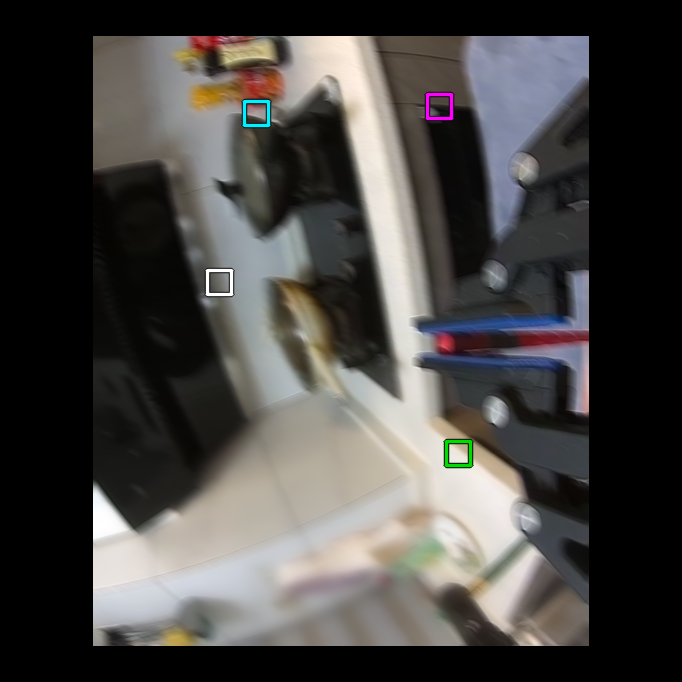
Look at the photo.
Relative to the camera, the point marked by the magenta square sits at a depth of 22.4 inches.
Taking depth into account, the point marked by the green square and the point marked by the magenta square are 28.4 inches apart.
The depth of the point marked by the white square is 41.5 inches.
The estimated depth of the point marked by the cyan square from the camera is 36.1 inches.
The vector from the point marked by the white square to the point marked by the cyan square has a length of 22.7 inches.
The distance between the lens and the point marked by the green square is 26.3 inches.
